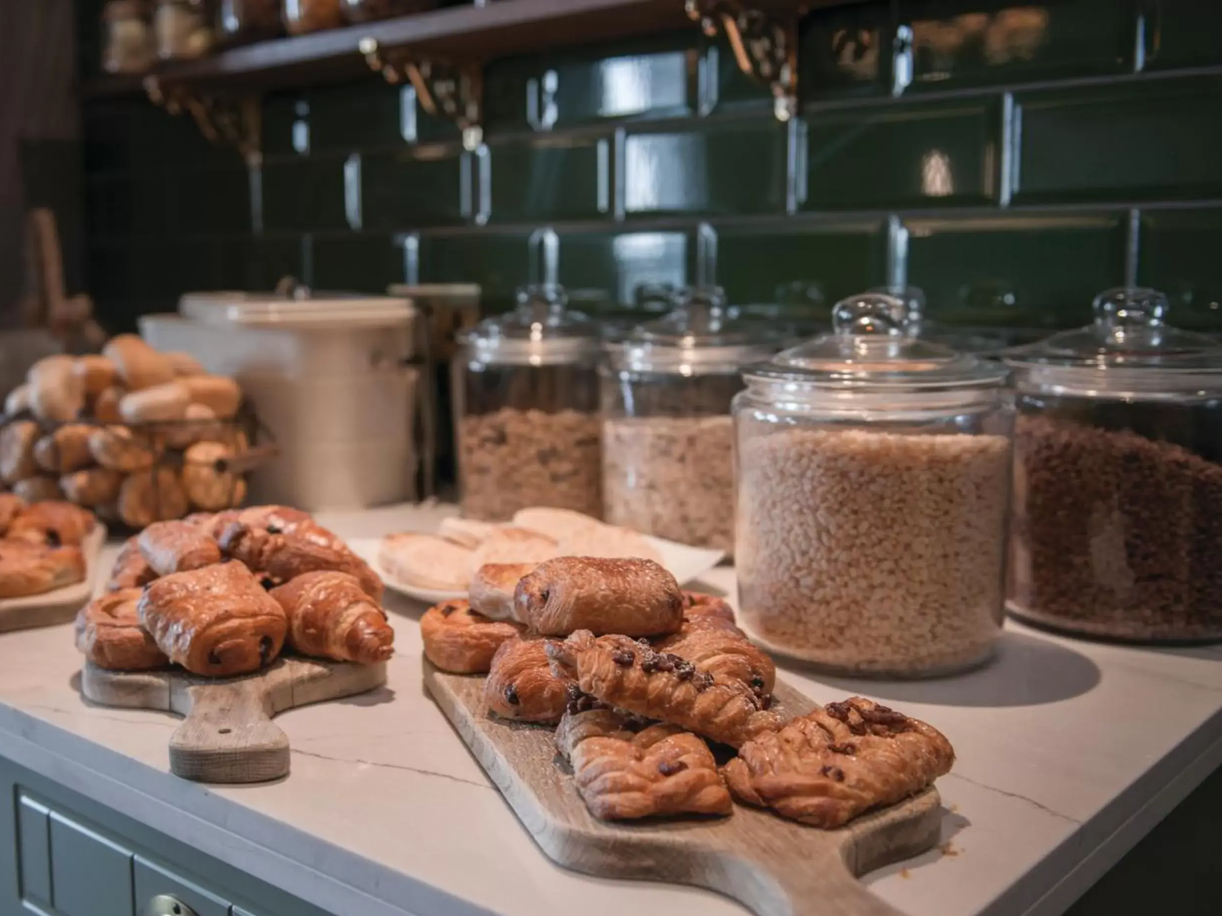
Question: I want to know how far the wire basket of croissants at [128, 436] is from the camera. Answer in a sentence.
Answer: I'd estimate 2.05 m.

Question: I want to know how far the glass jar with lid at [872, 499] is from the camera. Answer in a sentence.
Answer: I'd estimate 1.54 m.

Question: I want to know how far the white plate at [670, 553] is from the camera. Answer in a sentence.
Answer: I'd estimate 1.81 m.

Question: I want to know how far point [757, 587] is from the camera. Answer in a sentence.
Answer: I'd estimate 1.62 m.

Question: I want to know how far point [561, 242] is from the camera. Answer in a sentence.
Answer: I'd estimate 2.29 m.

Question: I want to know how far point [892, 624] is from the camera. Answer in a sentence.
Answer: I'd estimate 1.55 m.

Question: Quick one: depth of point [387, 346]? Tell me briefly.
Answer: Around 2.25 m.

